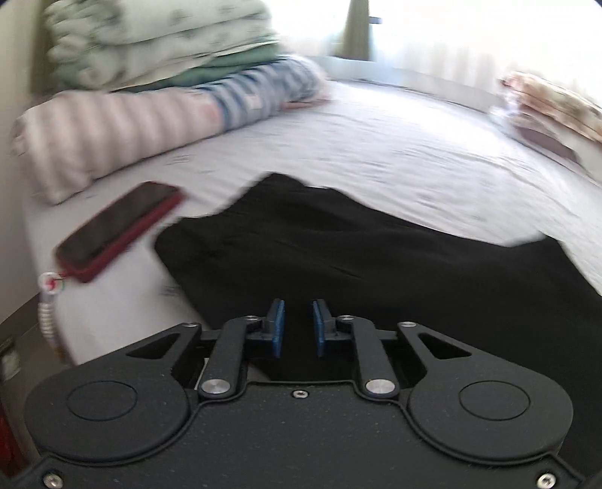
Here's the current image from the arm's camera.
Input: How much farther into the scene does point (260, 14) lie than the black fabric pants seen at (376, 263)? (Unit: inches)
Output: around 12.3 in
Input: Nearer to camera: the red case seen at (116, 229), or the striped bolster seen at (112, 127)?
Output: the red case
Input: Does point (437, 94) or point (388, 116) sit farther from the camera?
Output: point (437, 94)
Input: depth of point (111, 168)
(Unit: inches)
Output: around 14.2 in
